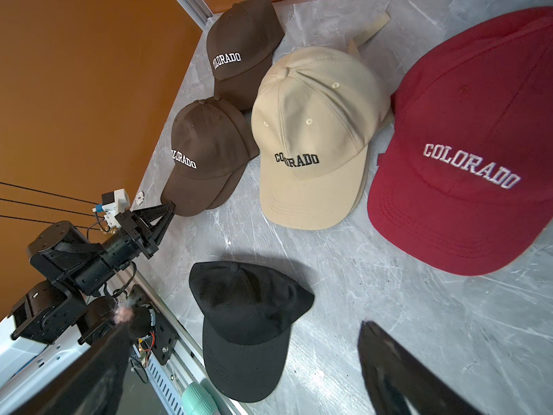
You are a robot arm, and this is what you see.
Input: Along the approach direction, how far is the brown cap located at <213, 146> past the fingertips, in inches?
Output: Close to 14 in.
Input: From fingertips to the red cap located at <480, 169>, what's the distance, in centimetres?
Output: 27 cm in a straight line.
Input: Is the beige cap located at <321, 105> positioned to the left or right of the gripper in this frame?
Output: Confirmed: right.
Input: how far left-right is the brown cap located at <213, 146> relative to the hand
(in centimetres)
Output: About 6 cm left.
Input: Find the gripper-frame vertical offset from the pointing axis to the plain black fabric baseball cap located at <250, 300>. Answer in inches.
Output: It's 7 in down in the gripper's frame.
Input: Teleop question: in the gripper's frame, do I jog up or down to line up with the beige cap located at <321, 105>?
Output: Move the gripper up.
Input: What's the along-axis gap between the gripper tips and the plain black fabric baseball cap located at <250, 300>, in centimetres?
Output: About 18 cm.
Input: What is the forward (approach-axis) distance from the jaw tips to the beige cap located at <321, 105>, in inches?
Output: 10 in forward.
